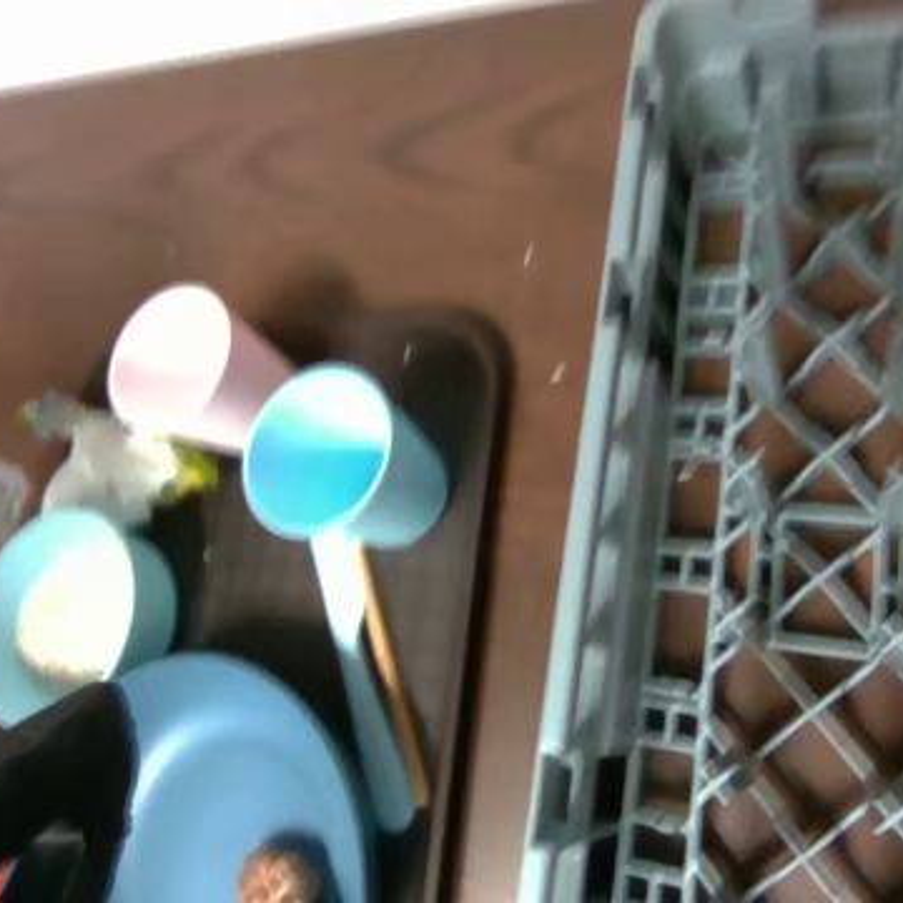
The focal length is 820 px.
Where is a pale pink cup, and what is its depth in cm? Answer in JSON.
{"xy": [176, 374], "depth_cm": 43.3}
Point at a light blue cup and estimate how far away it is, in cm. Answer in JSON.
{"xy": [63, 530], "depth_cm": 46.6}
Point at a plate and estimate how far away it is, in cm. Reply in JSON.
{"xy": [242, 778], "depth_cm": 42.2}
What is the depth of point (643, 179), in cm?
33.9
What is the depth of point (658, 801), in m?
0.346
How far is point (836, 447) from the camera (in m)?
0.347
